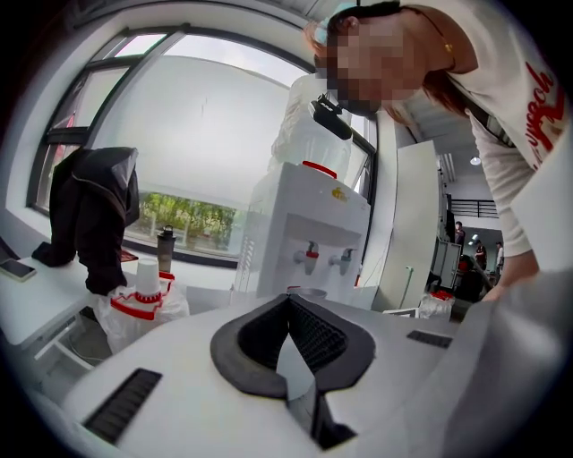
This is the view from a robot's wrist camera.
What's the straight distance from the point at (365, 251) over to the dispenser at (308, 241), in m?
That's roughly 1.382 m.
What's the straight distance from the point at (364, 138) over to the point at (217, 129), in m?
That's roughly 1.651 m.
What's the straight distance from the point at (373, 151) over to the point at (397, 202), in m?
That's roughly 0.718 m.
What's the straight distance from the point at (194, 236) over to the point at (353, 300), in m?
That's roughly 1.285 m.
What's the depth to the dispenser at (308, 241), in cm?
Looks like 28.0 cm.
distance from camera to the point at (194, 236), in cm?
I'd estimate 82.9 cm.
